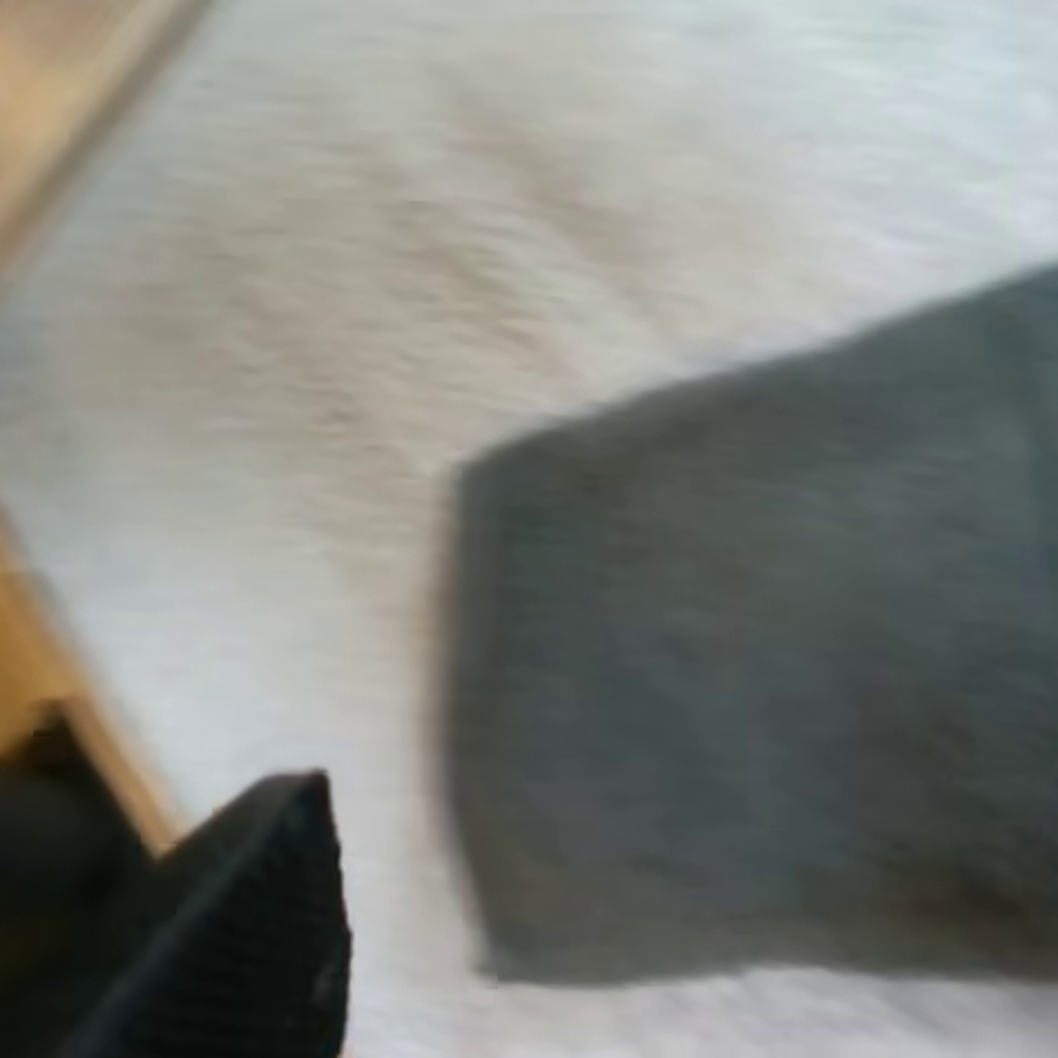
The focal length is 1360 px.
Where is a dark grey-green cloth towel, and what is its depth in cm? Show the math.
Position in the image: (835, 639)
Opposite edges: (899, 322), (904, 971)
Size in the image = sqrt((904 - 899)^2 + (971 - 322)^2) = 649 px
Physical size ≈ 14.5 cm
Distance = focal length * physical size / size in the image = 1360 * 14.5 / 649 = 30.4 cm
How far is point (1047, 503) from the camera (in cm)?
29.5
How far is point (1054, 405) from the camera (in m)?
0.30
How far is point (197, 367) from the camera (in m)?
0.41
